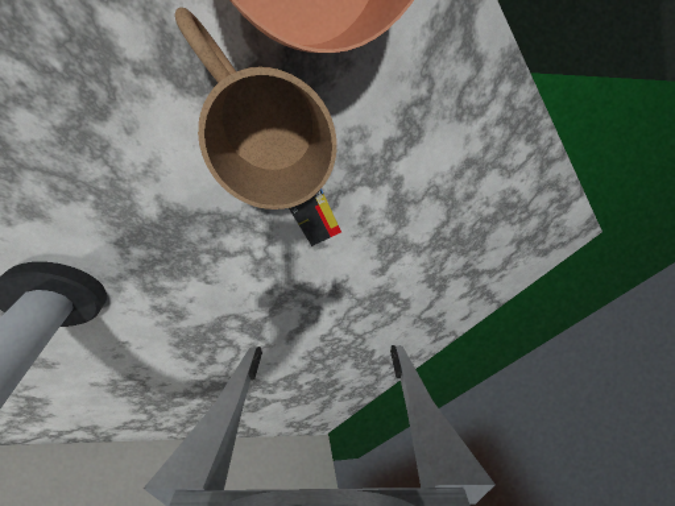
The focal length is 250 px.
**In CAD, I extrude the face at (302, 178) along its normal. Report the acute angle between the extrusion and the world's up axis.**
89 degrees

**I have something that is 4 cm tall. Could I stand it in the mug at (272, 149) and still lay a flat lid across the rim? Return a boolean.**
true

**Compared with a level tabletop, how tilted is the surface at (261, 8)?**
0 degrees

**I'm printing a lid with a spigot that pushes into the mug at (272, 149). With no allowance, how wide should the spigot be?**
9 cm

